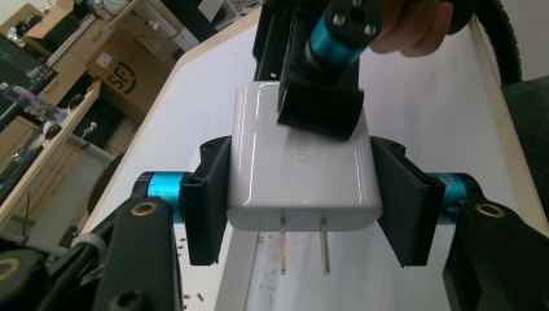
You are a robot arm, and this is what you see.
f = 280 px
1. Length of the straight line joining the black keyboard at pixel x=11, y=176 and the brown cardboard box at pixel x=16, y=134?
roughly 99.4cm
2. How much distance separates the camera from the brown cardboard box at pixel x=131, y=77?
238.9cm, roughly.
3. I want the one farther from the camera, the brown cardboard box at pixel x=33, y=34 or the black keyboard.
The more distant is the brown cardboard box.
